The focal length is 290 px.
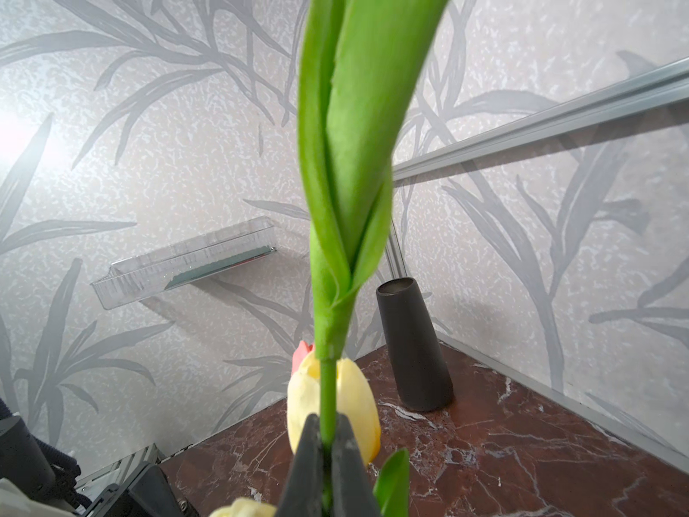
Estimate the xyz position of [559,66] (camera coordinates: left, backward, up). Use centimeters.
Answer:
(-24.9, -36.2, 21.0)

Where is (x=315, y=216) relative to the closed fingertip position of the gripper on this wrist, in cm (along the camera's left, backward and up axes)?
(-0.2, 3.4, 5.9)

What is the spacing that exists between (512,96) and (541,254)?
21.8 cm

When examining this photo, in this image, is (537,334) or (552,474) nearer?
(552,474)

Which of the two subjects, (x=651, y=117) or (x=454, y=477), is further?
(x=454, y=477)

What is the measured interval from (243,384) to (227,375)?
0.046 m

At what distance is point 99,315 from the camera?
1.978 ft

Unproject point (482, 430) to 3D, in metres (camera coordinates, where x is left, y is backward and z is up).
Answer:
(-0.210, -0.463, -0.247)

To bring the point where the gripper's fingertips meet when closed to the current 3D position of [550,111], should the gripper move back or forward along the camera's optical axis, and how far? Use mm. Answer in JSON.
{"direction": "forward", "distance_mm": 251}

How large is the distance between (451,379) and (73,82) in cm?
94.2

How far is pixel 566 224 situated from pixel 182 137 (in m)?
0.731

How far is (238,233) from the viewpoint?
686 mm

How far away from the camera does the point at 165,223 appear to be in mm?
634

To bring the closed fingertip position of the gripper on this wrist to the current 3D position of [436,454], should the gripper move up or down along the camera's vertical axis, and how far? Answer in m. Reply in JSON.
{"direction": "down", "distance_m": 0.224}

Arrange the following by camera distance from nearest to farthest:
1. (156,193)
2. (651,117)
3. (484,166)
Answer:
1. (651,117)
2. (484,166)
3. (156,193)

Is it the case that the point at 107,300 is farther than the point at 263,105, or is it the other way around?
the point at 263,105

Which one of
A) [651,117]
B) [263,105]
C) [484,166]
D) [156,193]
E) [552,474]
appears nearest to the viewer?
[651,117]

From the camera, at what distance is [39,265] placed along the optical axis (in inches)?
21.89

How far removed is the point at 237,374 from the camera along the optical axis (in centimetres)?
72.2

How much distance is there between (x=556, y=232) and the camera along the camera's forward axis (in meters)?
0.433

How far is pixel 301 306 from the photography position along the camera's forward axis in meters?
0.768

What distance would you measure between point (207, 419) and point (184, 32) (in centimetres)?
84.8

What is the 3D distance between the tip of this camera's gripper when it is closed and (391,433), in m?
0.479

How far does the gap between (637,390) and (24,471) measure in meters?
0.656

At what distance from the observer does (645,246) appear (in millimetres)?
351

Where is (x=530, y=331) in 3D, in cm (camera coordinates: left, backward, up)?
(-31.8, -52.8, -11.9)

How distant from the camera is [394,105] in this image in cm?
5.1
